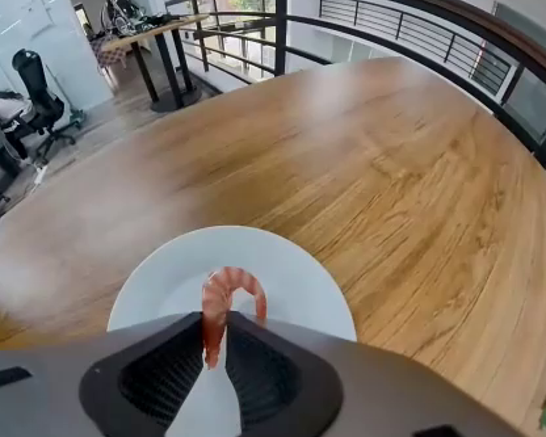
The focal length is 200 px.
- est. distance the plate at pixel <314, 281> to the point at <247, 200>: 9.7 cm.
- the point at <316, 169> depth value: 22.1 cm.
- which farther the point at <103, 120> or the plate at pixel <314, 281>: The point at <103, 120>.
